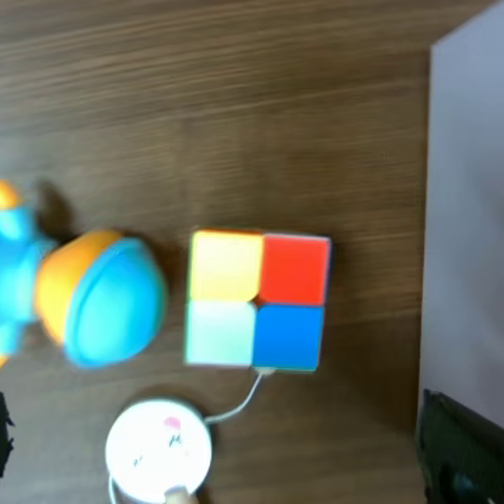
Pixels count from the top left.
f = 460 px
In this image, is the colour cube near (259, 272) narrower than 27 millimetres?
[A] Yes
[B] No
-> [B]
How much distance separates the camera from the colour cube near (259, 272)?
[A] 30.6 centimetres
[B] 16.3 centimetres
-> [B]
